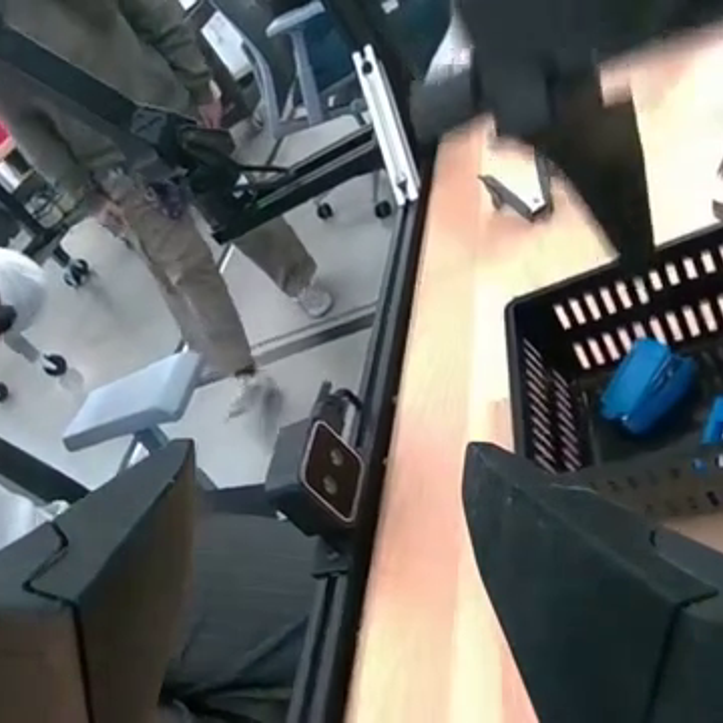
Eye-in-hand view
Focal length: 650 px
Q: After turning this image 90 degrees to the left, is the staple remover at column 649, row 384 in the bottom or top half?
A: top
Q: If a spotlight crossed the photo starting at the right edge, would it light the staple remover after or before lighting the centre?
A: before
